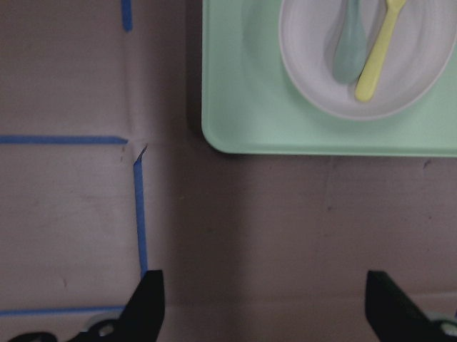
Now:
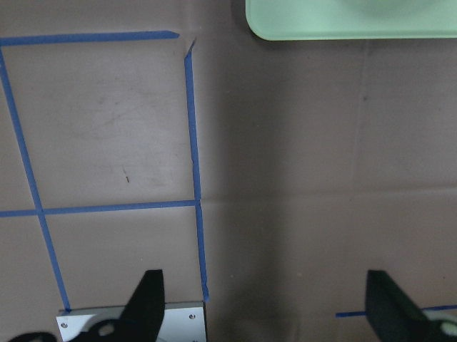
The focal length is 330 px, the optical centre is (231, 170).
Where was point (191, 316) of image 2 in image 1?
out of view
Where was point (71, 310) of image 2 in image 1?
out of view
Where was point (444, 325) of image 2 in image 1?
on the gripper
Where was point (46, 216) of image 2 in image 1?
out of view
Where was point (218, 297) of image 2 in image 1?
out of view
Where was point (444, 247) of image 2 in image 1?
hidden
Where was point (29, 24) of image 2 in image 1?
out of view
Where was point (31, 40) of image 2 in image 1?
out of view
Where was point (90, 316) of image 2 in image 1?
out of view
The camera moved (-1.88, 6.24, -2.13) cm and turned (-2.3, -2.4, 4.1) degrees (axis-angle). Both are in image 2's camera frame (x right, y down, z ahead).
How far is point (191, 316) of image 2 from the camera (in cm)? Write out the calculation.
Match in image 1: out of view, so can't triangulate
Depth by eye ≈ 57.8 cm
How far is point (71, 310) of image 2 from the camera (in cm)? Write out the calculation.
Match in image 1: out of view, so can't triangulate
Depth by eye ≈ 56.6 cm
